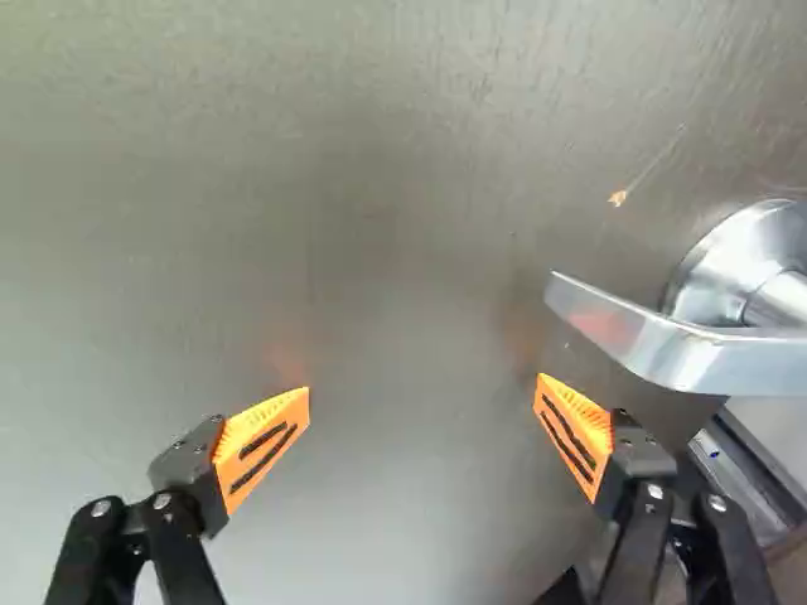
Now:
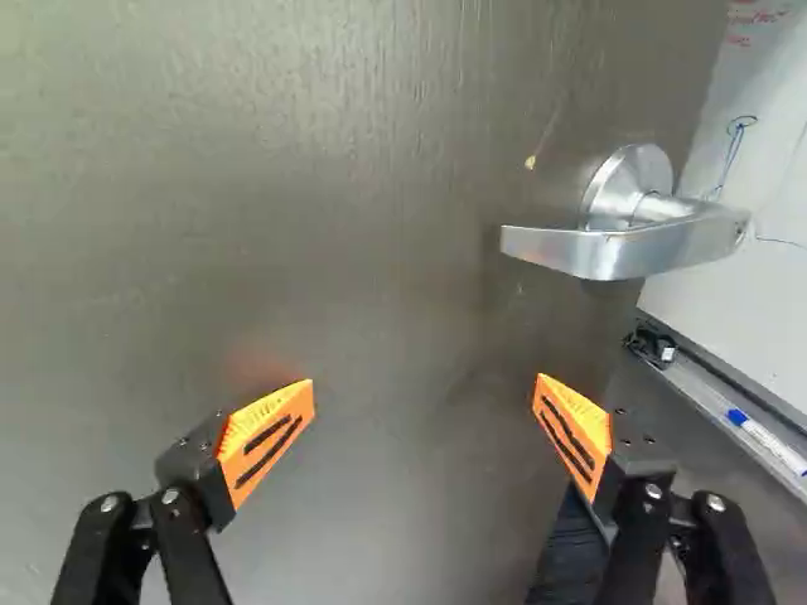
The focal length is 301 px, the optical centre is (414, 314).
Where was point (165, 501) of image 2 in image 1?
on the gripper
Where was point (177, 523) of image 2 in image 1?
on the gripper
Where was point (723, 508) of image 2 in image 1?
on the gripper
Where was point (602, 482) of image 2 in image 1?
on the gripper
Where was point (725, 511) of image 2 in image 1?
on the gripper
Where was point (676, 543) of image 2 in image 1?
on the gripper
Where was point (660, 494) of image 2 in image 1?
on the gripper
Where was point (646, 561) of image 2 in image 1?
on the gripper
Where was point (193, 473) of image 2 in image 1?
on the gripper
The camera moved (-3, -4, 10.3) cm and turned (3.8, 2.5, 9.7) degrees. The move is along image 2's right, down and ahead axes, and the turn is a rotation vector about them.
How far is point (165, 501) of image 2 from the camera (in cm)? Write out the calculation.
Match in image 1: it moves with the camera, so can't triangulate
Estimated depth ≈ 9.7 cm
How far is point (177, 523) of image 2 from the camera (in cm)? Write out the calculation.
Match in image 1: it moves with the camera, so can't triangulate
Estimated depth ≈ 9.4 cm
